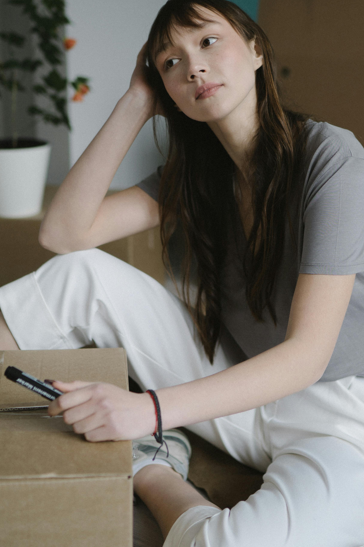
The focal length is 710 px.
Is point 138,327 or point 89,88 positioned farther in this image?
point 89,88

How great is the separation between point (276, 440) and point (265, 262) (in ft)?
0.88

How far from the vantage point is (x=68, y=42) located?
204 cm

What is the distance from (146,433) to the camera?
30.0 inches

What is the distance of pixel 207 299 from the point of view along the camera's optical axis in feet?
3.73

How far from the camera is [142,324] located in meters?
1.11

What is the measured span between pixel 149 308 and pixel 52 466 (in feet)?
1.56

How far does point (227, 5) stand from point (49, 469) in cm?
67

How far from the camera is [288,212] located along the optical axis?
3.31 feet

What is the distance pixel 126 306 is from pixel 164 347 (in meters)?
0.09

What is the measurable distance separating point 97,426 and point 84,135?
2.00m

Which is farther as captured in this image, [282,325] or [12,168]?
[12,168]

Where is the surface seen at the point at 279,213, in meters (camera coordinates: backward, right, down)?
(-1.02, 0.14, -0.09)

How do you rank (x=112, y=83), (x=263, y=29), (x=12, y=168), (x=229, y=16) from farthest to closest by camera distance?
(x=112, y=83) > (x=12, y=168) > (x=263, y=29) > (x=229, y=16)

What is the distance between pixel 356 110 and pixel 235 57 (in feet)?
2.94

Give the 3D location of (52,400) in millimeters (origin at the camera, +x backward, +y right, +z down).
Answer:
(-772, -139, 135)

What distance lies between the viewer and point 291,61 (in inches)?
74.2

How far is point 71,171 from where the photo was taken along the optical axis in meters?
1.14

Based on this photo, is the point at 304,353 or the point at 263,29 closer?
the point at 304,353

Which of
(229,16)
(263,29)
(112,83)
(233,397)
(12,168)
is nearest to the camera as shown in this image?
(233,397)

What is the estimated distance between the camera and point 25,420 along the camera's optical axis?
752 mm

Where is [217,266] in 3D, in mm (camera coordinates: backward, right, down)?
(-1146, 57, -12)

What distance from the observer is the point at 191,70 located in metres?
0.97
